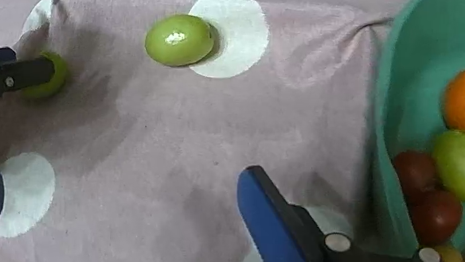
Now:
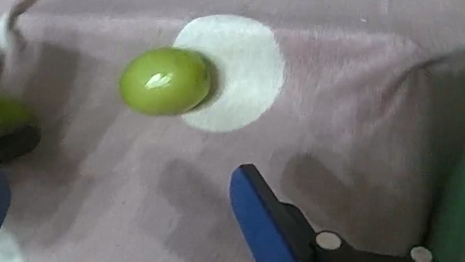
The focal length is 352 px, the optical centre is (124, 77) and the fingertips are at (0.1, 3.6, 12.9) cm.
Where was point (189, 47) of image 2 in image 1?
[199, 16]
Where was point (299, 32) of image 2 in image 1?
[278, 5]
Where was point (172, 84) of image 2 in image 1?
[186, 38]
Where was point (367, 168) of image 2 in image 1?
[328, 99]
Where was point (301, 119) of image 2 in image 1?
[279, 69]
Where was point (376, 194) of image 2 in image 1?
[335, 117]
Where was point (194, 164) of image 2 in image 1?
[198, 102]
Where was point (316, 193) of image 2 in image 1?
[290, 119]
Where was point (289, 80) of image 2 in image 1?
[271, 41]
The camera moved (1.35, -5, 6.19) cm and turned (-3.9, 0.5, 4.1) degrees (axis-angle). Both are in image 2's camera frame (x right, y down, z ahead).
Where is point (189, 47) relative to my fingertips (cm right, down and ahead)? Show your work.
Same point in image 1: (199, 16)
Lens distortion: small
Without the rotation = (199, 16) rotated by (3.9, -0.5, -4.1) degrees = (191, -14)
Disparity in y = -14 - 47 = -61 px
Pixels from centre = -14 - 77 = -91 px
Depth = (focal length × move down - pixels from centre × move ahead) / disparity = (352 × (-5) - (-91) × 6.19) / (-61) = (-1760 - (-563.29)) / (-61) = -1196.71 / (-61) = 19.6 cm
Right of the camera = (x - centre x) × depth / focal length = (189 - 124) × 19.6 / 352 = 3.6 cm
Down from the camera = (y - centre y) × depth / focal length = (47 - 77) × 19.6 / 352 = -1.7 cm
Offset = (right, down, depth) - fingertips = (3.6, -1.7, 19.6) - (0.1, 3.6, 12.9) = (3.5, -5.3, 6.7) cm
Would closing now pinch that exact spot? no
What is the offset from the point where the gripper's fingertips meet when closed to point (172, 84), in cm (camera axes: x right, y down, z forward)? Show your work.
Same point in image 1: (186, 38)
Lens distortion: small
Without the rotation = (186, 38) rotated by (3.9, -0.5, -4.1) degrees = (180, 9)
Disparity in y = 9 - 84 = -75 px
Pixels from centre = 9 - 77 = -68 px
Depth = (focal length × move down - pixels from centre × move ahead) / disparity = (352 × (-5) - (-68) × 6.19) / (-75) = (-1760 - (-420.92)) / (-75) = -1339.08 / (-75) = 17.9 cm
Right of the camera = (x - centre x) × depth / focal length = (172 - 124) × 17.9 / 352 = 2.4 cm
Down from the camera = (y - centre y) × depth / focal length = (84 - 77) × 17.9 / 352 = 0.4 cm
Offset = (right, down, depth) - fingertips = (2.4, 0.4, 17.9) - (0.1, 3.6, 12.9) = (2.3, -3.2, 5.0) cm
Would closing now pinch that exact spot? no
